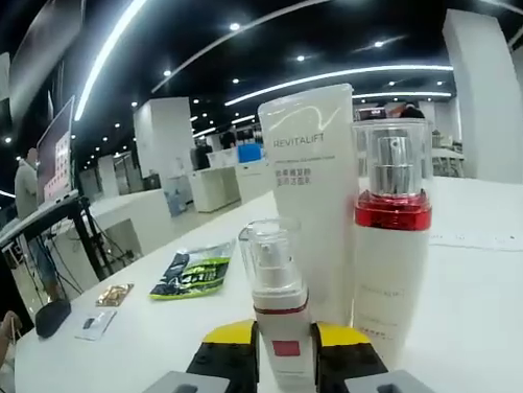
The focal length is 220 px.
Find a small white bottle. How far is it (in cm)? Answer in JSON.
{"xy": [266, 239], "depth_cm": 9.8}
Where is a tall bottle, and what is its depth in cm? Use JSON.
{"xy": [394, 210], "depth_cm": 8.6}
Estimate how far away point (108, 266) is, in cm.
113.1
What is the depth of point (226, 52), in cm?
276.7
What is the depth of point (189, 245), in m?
0.425
